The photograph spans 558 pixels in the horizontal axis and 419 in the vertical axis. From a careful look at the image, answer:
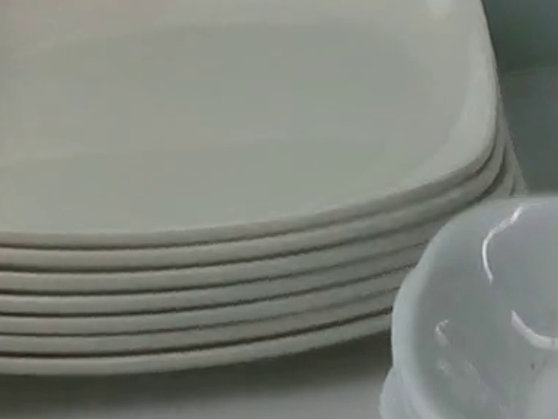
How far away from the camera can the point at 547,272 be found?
1.031 ft

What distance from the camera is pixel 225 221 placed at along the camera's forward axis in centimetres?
37.6

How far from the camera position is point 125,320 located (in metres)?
0.39

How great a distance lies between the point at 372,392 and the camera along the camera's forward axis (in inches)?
16.83

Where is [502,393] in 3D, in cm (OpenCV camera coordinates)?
(5.0, 4.1, 29.1)

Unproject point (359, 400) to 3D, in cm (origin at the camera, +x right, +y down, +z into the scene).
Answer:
(2.6, 6.2, 42.4)

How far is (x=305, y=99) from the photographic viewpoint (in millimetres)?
509

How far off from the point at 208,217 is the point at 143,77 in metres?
0.17

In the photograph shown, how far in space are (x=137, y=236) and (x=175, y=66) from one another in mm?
178

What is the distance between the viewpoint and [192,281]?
1.261ft

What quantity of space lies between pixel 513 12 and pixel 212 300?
0.950ft

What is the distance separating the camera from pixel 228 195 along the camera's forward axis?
44.3 cm

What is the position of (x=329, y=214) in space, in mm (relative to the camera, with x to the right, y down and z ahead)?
(14, 1, 377)

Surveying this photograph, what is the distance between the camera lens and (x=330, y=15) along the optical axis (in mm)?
556

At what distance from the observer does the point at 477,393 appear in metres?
0.28
